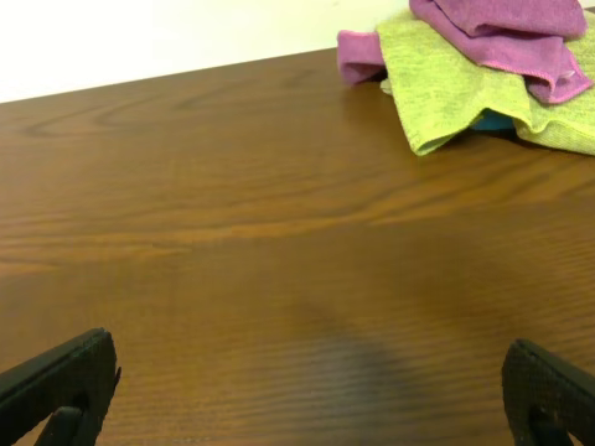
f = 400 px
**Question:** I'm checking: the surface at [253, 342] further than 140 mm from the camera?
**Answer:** Yes.

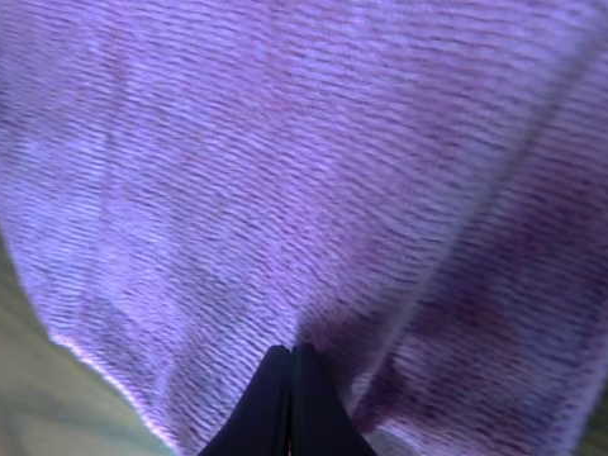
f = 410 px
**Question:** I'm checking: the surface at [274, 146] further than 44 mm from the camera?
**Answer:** Yes.

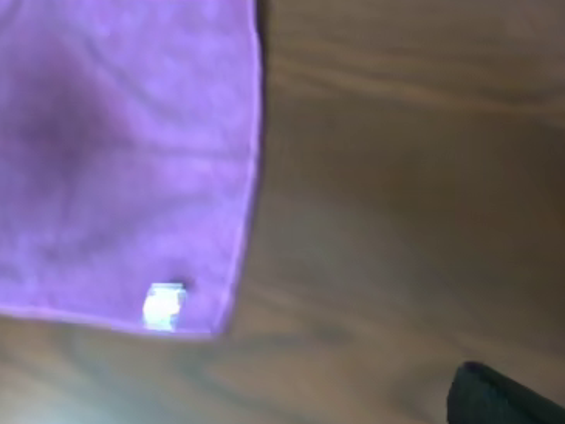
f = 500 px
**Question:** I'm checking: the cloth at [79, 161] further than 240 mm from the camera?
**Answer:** Yes.

